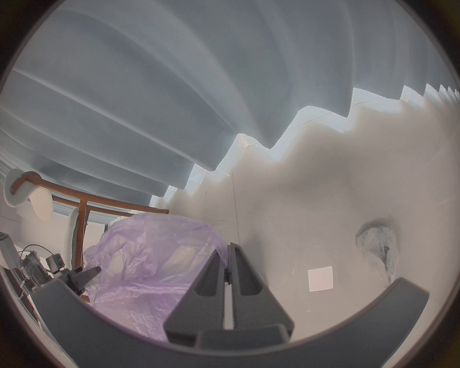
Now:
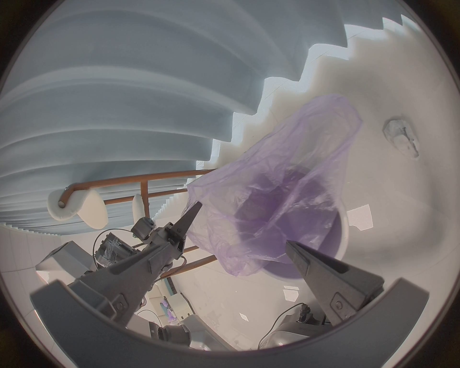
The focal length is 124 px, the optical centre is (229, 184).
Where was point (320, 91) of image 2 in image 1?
[292, 167]
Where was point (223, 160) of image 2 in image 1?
[175, 202]
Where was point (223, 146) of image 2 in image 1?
[178, 189]
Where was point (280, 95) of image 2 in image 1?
[247, 157]
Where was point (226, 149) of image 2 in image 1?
[180, 193]
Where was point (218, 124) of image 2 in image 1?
[173, 168]
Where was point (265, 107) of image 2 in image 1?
[228, 165]
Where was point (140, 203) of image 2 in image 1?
[73, 222]
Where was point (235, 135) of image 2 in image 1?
[190, 184]
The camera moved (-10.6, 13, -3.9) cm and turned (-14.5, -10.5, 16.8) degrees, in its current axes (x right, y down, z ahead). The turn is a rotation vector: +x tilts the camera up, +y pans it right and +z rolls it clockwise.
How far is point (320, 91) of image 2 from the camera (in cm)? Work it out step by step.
Same point in image 1: (292, 167)
Lens distortion: too large to triangulate
Depth by eye ~ 28.0 cm
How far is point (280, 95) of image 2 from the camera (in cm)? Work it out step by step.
Same point in image 1: (247, 157)
Lens distortion: too large to triangulate
Depth by eye ~ 38.3 cm
